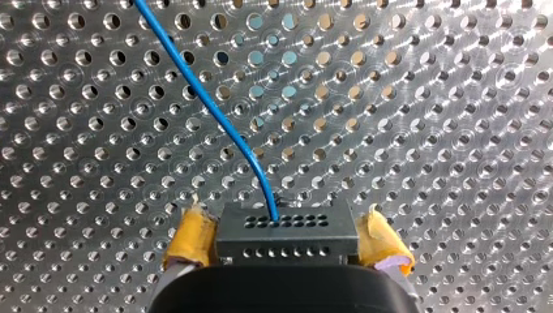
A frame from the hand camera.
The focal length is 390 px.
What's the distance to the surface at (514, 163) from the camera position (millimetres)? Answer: approx. 258 millimetres
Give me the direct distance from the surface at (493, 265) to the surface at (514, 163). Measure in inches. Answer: approx. 3.2 inches
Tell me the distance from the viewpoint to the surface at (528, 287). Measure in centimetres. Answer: approx. 29.9 centimetres
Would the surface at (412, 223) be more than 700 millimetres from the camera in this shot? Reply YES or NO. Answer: NO
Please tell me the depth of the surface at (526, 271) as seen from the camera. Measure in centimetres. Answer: approx. 29.3 centimetres
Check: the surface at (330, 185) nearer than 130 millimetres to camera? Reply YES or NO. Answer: NO
